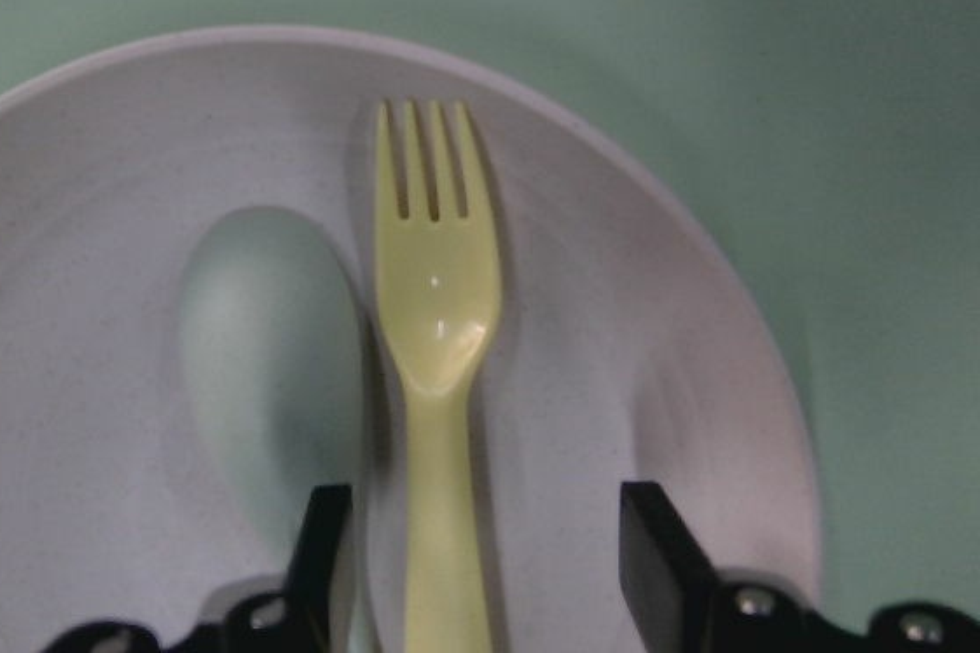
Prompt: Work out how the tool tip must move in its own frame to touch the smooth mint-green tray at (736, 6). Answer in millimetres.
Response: It's 51 millimetres right, 104 millimetres up and 16 millimetres forward in the gripper's frame.

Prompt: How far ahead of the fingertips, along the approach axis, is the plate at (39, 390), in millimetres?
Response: Approximately 9 millimetres.

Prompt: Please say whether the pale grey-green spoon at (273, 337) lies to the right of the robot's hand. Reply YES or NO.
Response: NO

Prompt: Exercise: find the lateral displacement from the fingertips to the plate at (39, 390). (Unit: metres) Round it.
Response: My estimate is 0.09 metres left.

